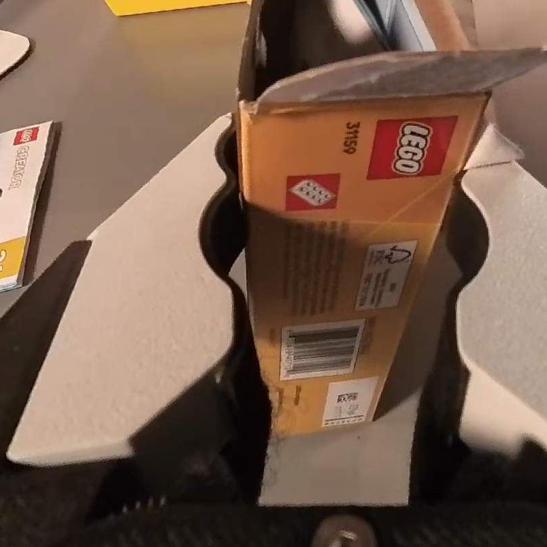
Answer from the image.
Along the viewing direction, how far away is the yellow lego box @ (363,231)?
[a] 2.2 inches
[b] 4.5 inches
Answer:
b
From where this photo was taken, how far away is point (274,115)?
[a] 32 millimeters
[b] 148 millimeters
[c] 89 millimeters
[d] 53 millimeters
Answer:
c
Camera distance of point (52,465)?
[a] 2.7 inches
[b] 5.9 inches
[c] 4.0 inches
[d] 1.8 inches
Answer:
a
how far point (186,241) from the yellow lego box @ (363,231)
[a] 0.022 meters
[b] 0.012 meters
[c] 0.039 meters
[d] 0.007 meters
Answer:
c
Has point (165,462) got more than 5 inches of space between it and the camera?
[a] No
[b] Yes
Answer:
a
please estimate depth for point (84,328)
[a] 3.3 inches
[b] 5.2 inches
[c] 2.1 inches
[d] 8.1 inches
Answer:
a
